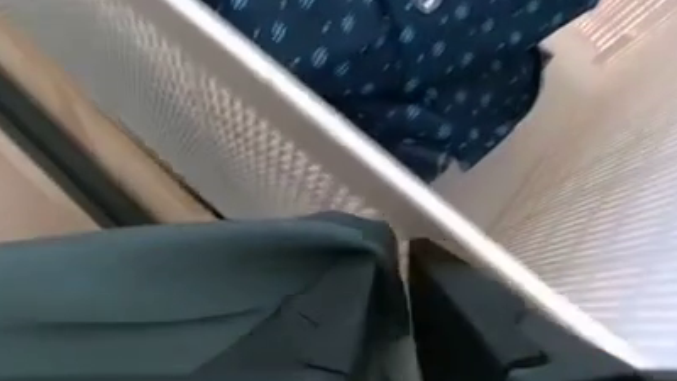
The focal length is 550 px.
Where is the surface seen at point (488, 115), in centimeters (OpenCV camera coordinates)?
(6.3, -3.1, 22.7)

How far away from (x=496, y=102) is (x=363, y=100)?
0.062 m

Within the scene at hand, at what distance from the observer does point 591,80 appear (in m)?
0.369

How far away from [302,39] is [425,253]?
0.112 meters

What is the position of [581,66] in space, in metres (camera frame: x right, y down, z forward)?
(0.168, -0.086, 0.374)

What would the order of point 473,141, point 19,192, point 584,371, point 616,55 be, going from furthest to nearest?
point 616,55 > point 19,192 > point 473,141 > point 584,371

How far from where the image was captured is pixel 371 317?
82 mm

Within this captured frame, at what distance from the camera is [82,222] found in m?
0.292

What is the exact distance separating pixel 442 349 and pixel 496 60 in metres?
0.165

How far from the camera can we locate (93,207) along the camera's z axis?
0.291 m

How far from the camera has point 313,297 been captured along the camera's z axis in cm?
7.9

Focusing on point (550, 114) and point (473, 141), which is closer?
point (473, 141)

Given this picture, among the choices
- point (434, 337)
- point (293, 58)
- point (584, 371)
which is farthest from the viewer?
point (293, 58)

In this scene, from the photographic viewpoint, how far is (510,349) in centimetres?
6.3

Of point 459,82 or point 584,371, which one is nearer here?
point 584,371

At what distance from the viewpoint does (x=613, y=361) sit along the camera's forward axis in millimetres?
61

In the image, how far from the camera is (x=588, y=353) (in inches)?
2.46

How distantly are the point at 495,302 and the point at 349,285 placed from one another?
21 millimetres

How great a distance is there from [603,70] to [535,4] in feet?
0.589

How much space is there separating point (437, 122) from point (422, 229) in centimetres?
11.3

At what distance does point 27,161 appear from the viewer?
0.974 feet

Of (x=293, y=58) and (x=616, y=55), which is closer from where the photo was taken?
(x=293, y=58)

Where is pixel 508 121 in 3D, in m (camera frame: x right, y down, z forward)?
(0.072, -0.030, 0.231)
